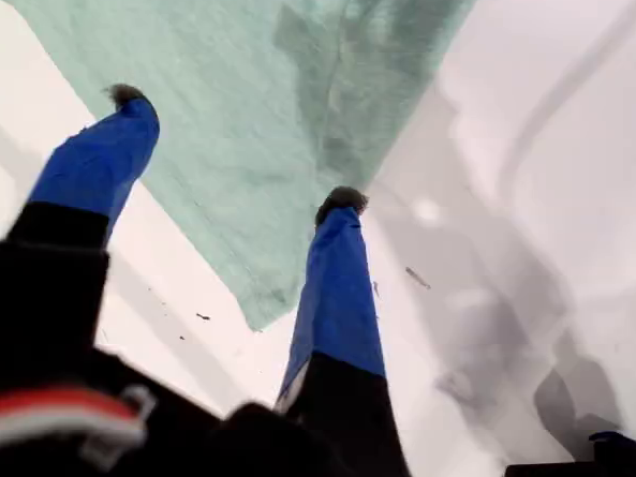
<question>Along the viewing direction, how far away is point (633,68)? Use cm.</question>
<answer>19.5 cm</answer>
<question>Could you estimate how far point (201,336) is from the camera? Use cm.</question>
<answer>35.0 cm</answer>
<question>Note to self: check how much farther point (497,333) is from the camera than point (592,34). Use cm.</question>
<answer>6.4 cm</answer>
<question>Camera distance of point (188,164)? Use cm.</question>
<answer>29.9 cm</answer>
